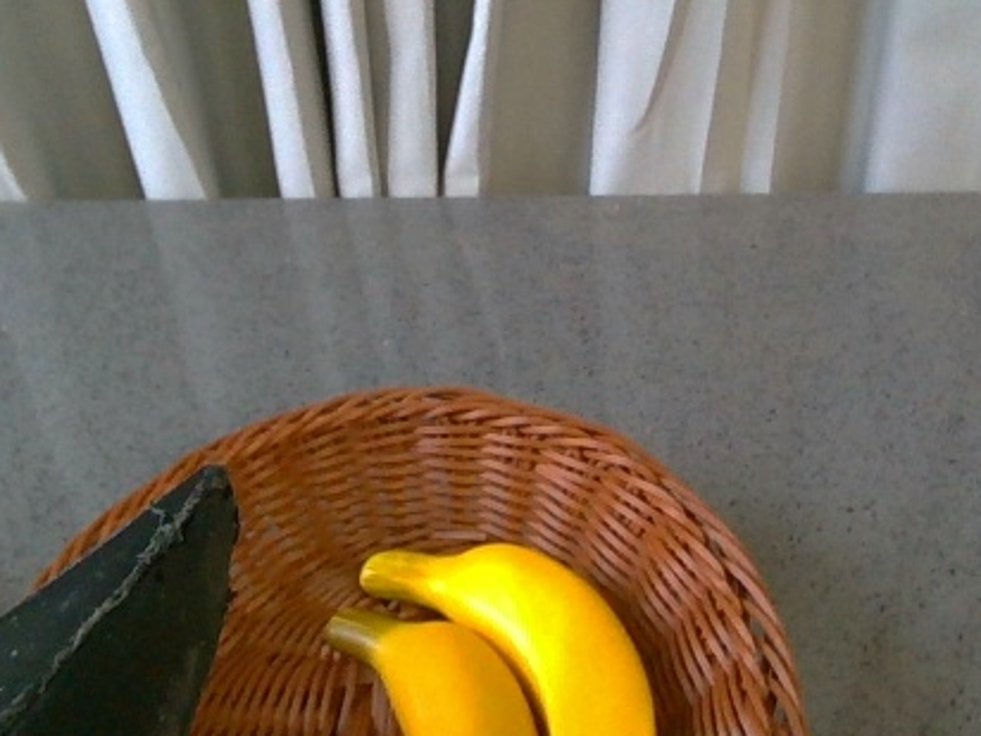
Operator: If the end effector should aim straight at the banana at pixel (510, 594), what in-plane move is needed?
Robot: Lining the jaws up with the banana at pixel (510, 594) requires a translation of 2.2cm left and 17.8cm down.
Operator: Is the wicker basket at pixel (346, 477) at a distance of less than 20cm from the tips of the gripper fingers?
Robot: no
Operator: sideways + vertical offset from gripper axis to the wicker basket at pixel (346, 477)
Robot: The alignment correction needed for the wicker basket at pixel (346, 477) in the tool frame is 8.8cm left and 17.9cm down.
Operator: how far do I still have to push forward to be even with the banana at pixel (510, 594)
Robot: Counting only the direction the gripper points, the banana at pixel (510, 594) is ahead of the jaw tips by 14.7cm.
